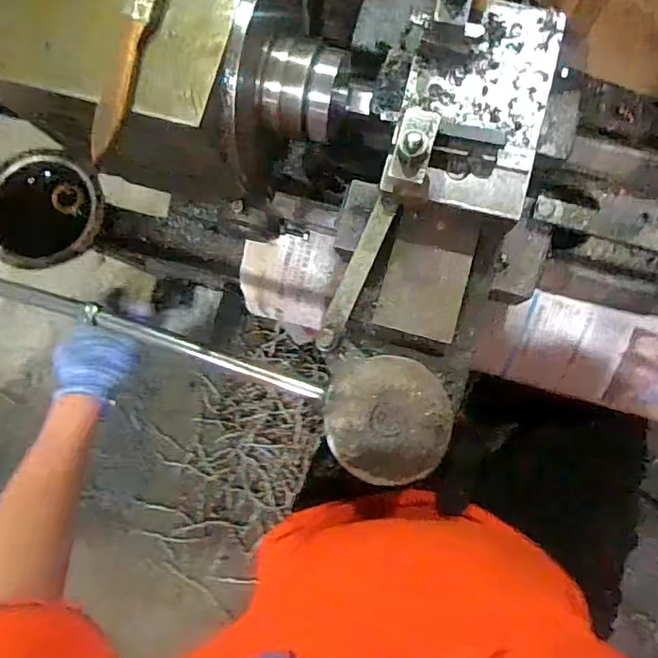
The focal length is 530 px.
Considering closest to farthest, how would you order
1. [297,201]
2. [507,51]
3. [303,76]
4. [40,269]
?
[303,76] < [507,51] < [297,201] < [40,269]

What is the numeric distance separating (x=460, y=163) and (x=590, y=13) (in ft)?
0.856

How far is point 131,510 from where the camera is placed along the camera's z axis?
4.330 feet

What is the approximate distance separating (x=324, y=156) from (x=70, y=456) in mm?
366

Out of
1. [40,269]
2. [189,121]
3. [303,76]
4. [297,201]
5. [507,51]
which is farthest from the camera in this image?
[40,269]

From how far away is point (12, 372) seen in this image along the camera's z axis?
1451mm

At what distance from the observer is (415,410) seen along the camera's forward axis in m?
0.426

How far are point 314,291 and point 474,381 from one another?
0.681ft

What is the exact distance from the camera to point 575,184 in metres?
0.496

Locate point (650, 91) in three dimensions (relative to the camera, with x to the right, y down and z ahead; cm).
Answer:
(35.9, -26.6, 56.2)

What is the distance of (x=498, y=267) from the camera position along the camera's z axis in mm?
455

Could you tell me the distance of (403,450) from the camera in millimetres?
424

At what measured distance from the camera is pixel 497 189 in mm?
404

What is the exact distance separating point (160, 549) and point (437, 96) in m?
1.234

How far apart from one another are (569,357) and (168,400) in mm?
1019

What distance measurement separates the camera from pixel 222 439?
4.372 feet

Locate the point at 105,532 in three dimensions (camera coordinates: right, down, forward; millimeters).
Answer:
(-522, 476, 1320)

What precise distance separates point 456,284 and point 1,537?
41.7 centimetres

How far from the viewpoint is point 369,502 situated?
0.553 metres

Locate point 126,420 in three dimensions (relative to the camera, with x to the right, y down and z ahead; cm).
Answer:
(-48.0, 21.7, 131.9)

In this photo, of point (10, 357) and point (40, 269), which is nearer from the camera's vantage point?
point (40, 269)

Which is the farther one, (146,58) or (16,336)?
(16,336)

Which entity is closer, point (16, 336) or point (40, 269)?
point (40, 269)
